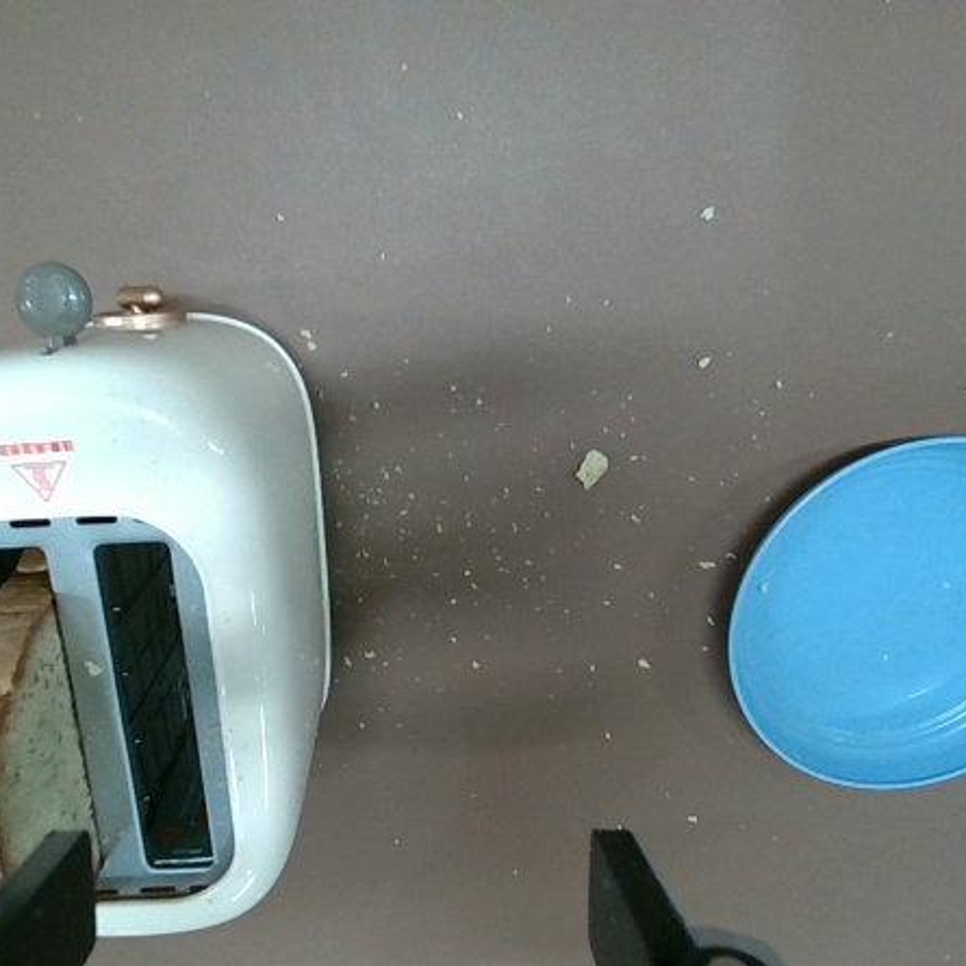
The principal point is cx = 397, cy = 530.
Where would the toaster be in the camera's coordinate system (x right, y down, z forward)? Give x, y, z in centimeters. (-8.1, -2.6, 26.0)
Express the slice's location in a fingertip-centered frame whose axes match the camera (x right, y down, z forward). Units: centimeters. (-9.9, 0.4, 6.7)
